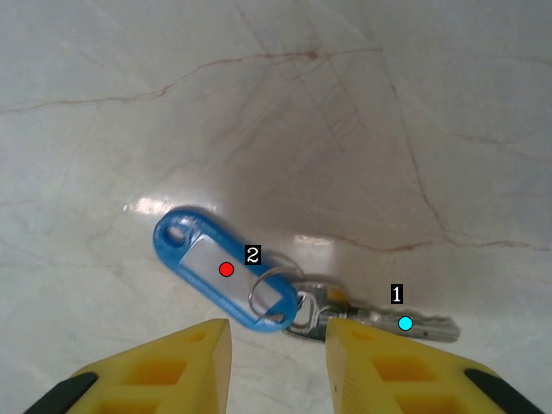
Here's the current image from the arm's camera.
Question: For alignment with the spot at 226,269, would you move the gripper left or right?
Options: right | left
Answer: left

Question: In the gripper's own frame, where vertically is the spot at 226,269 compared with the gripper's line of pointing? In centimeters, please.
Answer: 1 centimetre up

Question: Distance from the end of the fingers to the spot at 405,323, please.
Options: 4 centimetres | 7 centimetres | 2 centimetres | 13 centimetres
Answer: 4 centimetres

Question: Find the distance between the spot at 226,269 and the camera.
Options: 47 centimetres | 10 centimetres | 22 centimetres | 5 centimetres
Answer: 10 centimetres

